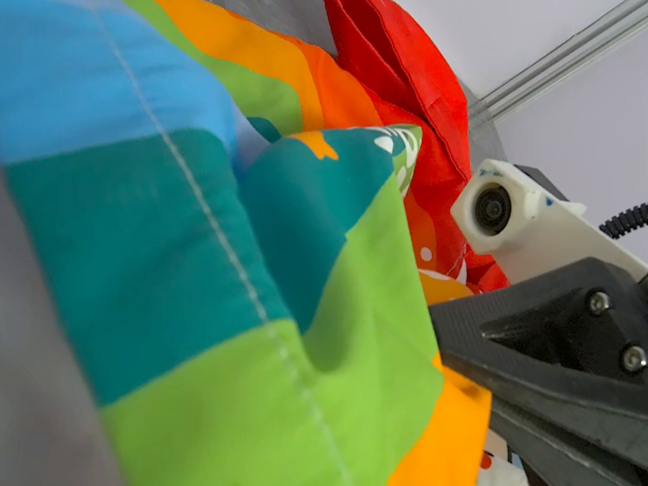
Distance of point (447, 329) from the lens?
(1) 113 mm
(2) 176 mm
1
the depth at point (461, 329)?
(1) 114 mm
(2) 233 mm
1
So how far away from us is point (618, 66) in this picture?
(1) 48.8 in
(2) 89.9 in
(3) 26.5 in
3
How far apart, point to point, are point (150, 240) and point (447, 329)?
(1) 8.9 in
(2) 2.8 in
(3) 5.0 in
2
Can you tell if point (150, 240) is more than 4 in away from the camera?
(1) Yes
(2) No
2
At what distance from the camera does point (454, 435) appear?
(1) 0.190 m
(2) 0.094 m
2
